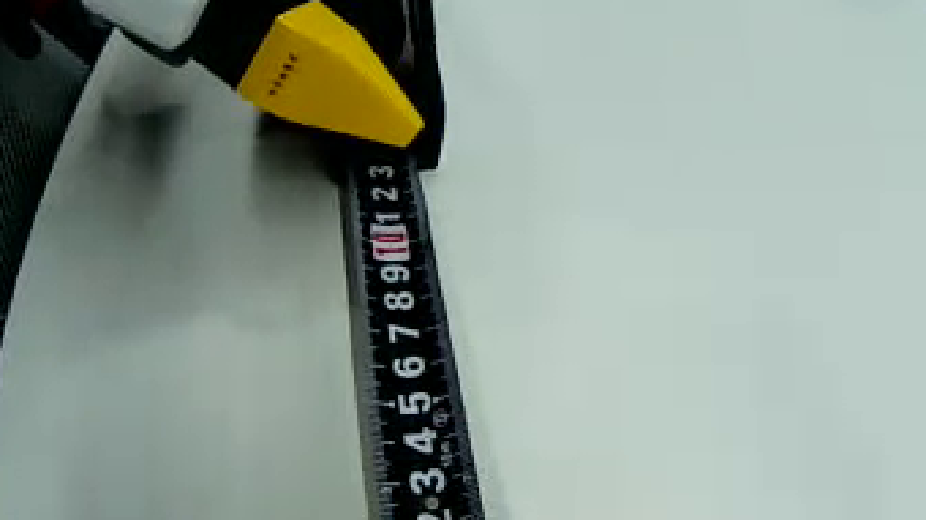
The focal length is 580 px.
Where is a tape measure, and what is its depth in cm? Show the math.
Location: (415, 431)
Edges: (357, 392), (456, 374)
Span in pixels = sqrt((456 - 357)^2 + (392 - 374)^2) = 101 px
Real span: about 2.5 cm
Distance = focal length * real span / span in pixels = 580 * 2.5 / 101 = 14.4 cm
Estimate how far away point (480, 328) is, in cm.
15.8
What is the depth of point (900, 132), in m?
0.190
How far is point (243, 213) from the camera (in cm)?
18.9
